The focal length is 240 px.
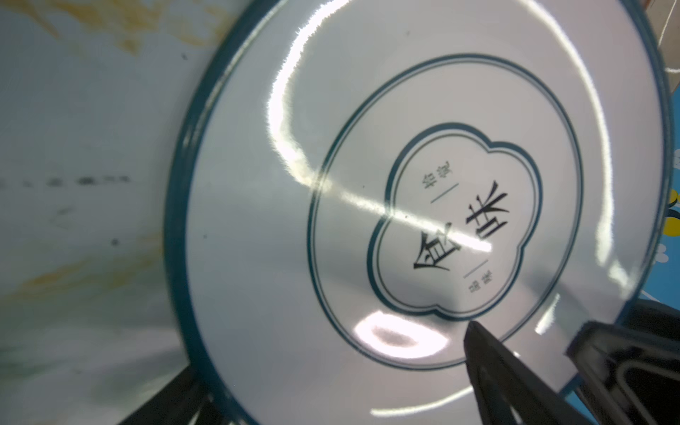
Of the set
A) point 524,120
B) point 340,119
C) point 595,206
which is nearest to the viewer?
point 340,119

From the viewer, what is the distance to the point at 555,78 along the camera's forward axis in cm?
9.5

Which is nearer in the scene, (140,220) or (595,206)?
(140,220)

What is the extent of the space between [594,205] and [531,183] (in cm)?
4.3

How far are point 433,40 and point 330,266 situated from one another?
0.256ft

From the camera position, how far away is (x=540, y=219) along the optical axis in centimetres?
11.1

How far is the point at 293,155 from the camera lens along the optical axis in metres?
0.071

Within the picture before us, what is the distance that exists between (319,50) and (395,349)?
0.108 m

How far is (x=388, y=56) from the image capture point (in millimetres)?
74

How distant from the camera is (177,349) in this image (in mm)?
81

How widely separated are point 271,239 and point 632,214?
174mm

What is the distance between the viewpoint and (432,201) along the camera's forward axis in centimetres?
9.1

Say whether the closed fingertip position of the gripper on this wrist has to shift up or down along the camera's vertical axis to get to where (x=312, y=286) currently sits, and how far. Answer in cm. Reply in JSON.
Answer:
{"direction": "up", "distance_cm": 2.2}

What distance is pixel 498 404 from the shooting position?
0.260 ft

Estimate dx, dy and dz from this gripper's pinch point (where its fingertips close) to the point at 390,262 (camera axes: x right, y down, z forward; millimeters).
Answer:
(15, -28, -4)

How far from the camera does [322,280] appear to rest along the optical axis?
0.275 feet

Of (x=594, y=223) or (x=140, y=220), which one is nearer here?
(x=140, y=220)

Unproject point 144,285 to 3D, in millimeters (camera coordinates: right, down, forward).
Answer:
(-59, 23, 68)

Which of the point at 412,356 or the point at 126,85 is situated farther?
the point at 412,356

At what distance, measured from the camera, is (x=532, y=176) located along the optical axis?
0.104 metres

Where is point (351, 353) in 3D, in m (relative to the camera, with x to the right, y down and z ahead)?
(0.000, 0.056, 0.093)

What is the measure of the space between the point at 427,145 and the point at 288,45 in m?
0.053

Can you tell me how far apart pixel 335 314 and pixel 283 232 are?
1.43 inches

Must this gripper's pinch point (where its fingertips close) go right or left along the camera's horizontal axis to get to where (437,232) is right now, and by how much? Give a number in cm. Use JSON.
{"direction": "right", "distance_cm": 3.4}

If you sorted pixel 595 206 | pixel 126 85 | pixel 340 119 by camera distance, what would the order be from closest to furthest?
pixel 126 85
pixel 340 119
pixel 595 206

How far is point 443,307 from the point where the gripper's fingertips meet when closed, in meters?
0.042

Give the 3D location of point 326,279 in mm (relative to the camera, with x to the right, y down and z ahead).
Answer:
(-9, 27, 84)
